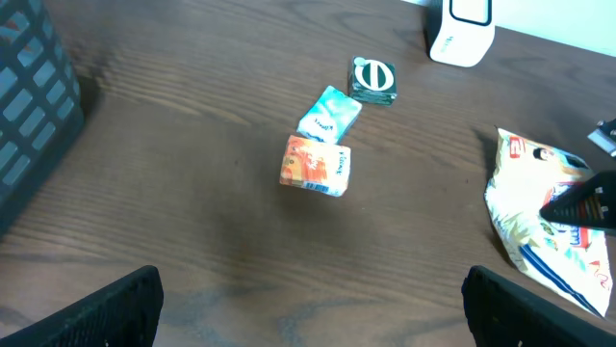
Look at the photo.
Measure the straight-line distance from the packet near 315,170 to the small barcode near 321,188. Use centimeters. 2.2
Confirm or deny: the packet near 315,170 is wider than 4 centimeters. yes
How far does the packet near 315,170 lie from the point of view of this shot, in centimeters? 34.3
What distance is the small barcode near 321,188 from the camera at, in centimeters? 34.7
